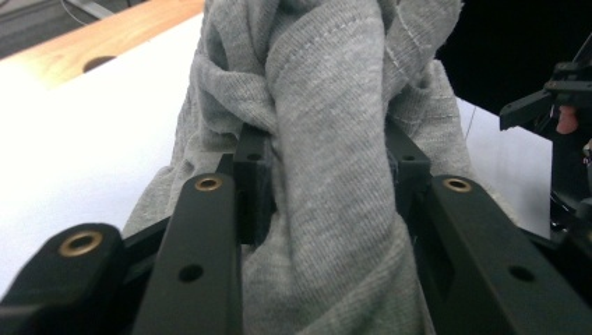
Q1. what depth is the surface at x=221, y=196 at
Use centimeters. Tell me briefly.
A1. 7.4 cm from the camera.

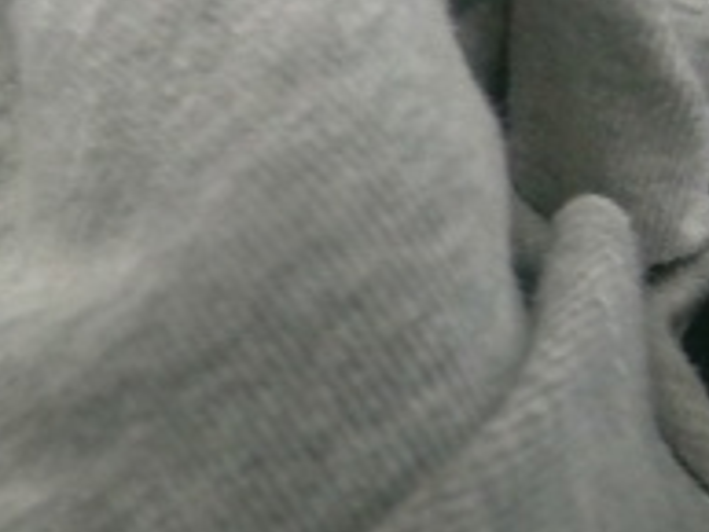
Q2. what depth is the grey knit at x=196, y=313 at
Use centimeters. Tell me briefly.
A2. 5.0 cm from the camera.

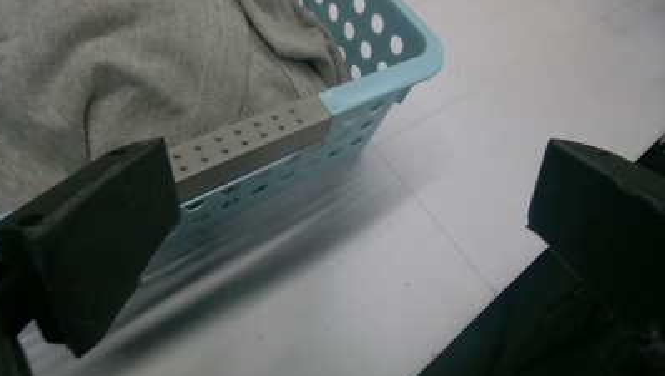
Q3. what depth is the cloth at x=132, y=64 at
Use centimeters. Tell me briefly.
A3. 14.4 cm from the camera.

